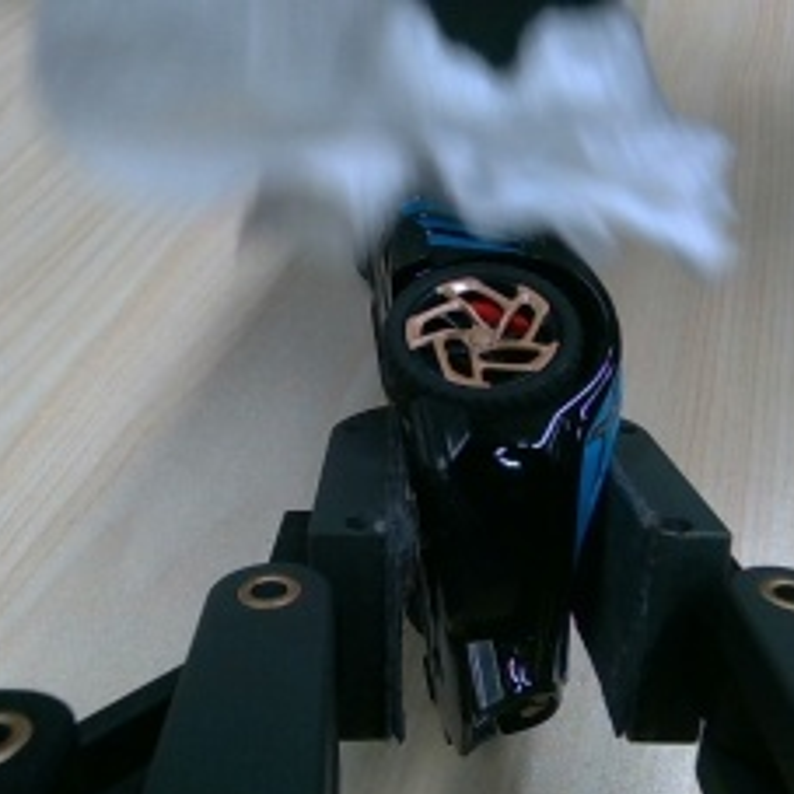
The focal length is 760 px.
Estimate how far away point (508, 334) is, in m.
0.074
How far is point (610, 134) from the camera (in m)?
0.092
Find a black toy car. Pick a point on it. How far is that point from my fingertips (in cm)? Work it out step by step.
Where the fingertips would meet: at (480, 470), depth ≈ 11.4 cm
Black toy car: at (494, 320), depth ≈ 7.5 cm
Ahead = object depth - fingertip depth = 7.5 - 11.4 = -3.9 cm
Right of the fingertips ≈ -0.2 cm
Down from the fingertips ≈ -1.7 cm
Straight-line distance = sqrt(ahead^2 + right^2 + down^2) = sqrt((-3.9)^2 + (-0.2)^2 + (-1.7)^2) = 4.3 cm
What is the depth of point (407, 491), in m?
0.079
